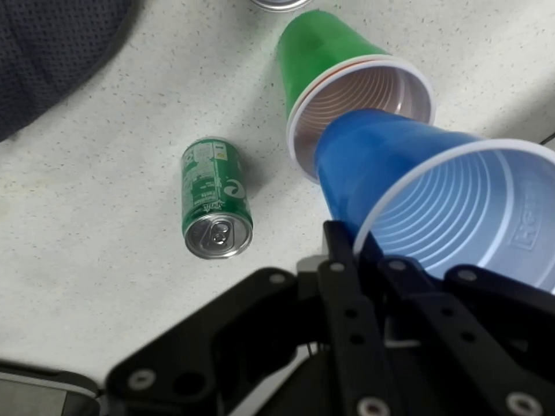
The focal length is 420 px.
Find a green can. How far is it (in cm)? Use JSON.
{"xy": [213, 178], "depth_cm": 35.2}
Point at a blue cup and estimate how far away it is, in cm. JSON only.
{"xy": [385, 143], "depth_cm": 16.6}
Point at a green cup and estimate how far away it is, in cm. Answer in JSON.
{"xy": [319, 48], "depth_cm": 25.9}
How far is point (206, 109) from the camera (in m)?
0.375
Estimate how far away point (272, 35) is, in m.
0.337
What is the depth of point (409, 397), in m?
0.081
